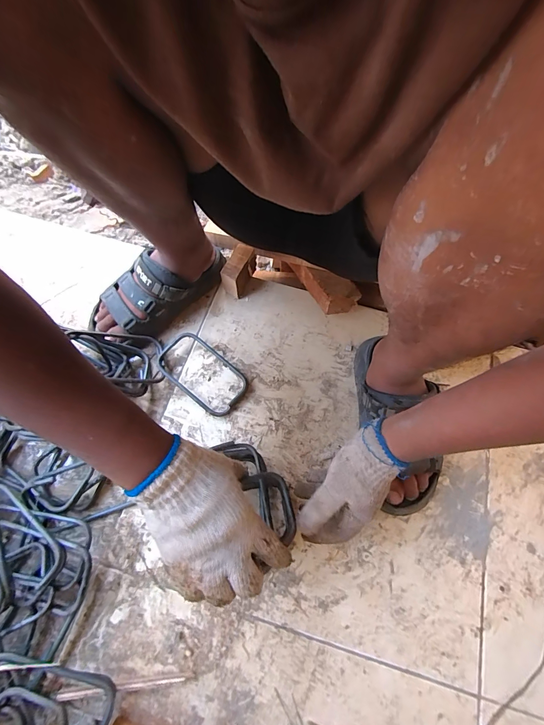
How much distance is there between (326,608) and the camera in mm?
408

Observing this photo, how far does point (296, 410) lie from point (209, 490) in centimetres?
23.8

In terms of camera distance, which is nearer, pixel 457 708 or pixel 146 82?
pixel 146 82

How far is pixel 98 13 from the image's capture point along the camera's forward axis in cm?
13.8

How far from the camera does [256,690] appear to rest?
37.5 centimetres

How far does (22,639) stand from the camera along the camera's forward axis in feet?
1.246

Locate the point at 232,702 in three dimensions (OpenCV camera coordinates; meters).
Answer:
(-0.046, 0.396, 0.370)

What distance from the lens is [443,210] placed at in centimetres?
15.6

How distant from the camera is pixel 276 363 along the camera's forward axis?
1.752 ft

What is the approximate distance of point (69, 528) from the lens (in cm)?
43.4

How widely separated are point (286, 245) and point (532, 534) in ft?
1.766

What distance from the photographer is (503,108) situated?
11.6 cm

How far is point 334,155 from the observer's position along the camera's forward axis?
7.89 inches

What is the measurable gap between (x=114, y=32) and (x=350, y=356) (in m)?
0.468

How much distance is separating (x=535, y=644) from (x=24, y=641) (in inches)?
24.69

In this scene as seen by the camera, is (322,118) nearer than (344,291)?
Yes

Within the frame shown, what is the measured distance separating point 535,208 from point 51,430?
307 millimetres

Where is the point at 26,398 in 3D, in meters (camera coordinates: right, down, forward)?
(-0.177, 0.026, 0.229)

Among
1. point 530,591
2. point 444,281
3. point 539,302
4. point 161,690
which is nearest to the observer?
point 539,302

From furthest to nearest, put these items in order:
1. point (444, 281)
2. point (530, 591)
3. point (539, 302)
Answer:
1. point (530, 591)
2. point (444, 281)
3. point (539, 302)

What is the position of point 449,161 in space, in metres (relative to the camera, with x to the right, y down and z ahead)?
(0.080, -0.091, 0.144)

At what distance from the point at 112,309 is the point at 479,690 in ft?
2.315

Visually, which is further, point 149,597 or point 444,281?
point 149,597
